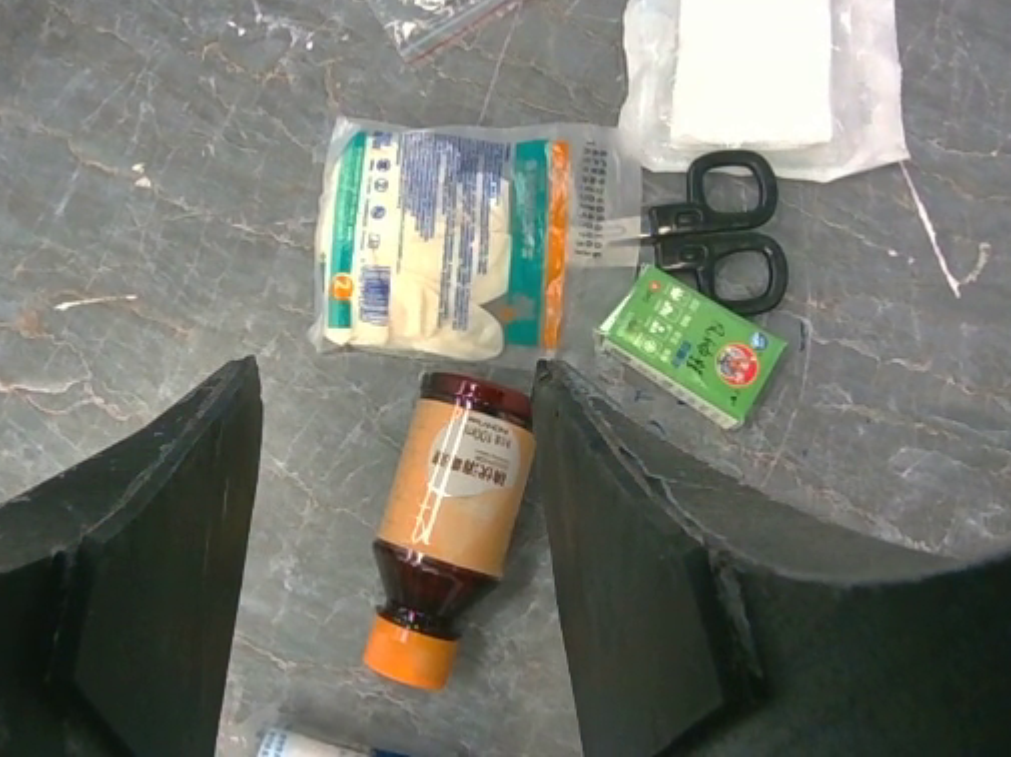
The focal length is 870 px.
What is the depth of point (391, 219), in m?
0.330
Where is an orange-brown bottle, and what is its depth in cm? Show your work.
Pixel: (459, 487)
Opposite edges: (401, 682), (489, 382)
Size in the image = sqrt((489 - 401)**2 + (682 - 382)**2) = 313 px
Physical size ~ 9.8 cm
Distance = focal length * physical size / size in the image = 870 * 9.8 / 313 = 27.2 cm
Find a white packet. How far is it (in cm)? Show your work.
Pixel: (865, 75)
Opposite edges: (627, 65), (899, 78)
Size in the image = sqrt((899 - 627)**2 + (78 - 65)**2) = 272 px
Physical size ~ 10.9 cm
Distance = focal length * physical size / size in the image = 870 * 10.9 / 272 = 34.9 cm
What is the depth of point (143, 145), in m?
0.366
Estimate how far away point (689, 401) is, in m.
0.311
